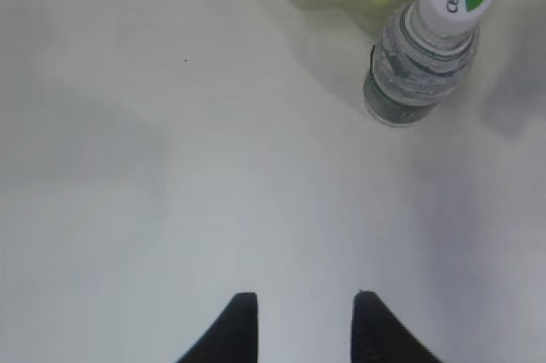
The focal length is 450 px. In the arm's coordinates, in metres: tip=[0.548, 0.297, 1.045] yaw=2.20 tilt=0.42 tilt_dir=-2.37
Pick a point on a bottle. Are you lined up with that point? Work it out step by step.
Bottle: pixel (422, 54)
Where the gripper would land: (318, 261)
Error right in the picture ≈ 0.058 m
Error up in the picture ≈ 0.125 m
Picture right, in the arm's axes = (cos(yaw), sin(yaw)) = (cos(2.20), sin(2.20)) = (-0.589, 0.808)
Picture up, in the arm's axes = (-sin(yaw), cos(yaw)) = (-0.808, -0.589)
Move = error right · picture right + error up · picture up = 0.058 · (-0.589, 0.808) + 0.125 · (-0.808, -0.589) = (-0.135, -0.027) m
New position = tip + move = (0.548, 0.297) + (-0.135, -0.027) = (0.413, 0.270) m
Length of the move = √((-0.135)² + (-0.027)²) = 0.138 m
Lined up (within 0.02 m)? 0.138 ≥ 0.02, so no
